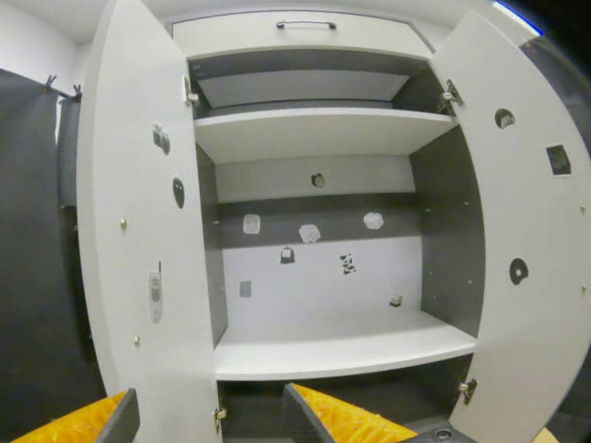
From the viewpoint of this photo, point column 204, row 102 is 57 cm away.
Of point column 150, row 156 and the cabinet at column 313, row 205, nearest the camera position is point column 150, row 156.
Of point column 380, row 344 and point column 155, row 351, the more remote from the camera is point column 380, row 344.
In camera coordinates, point column 406, row 360 has a depth of 39 cm.
